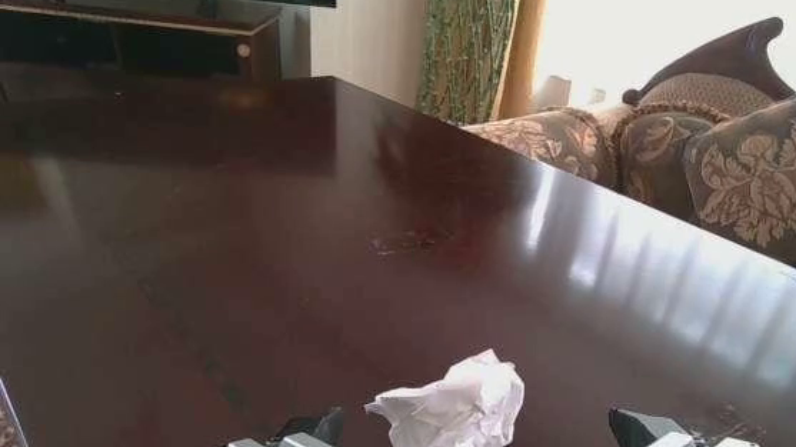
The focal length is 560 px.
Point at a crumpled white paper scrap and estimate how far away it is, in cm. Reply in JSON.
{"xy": [446, 407], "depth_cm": 22.4}
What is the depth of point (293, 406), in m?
0.247
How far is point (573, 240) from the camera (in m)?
0.411
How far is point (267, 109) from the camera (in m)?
0.596
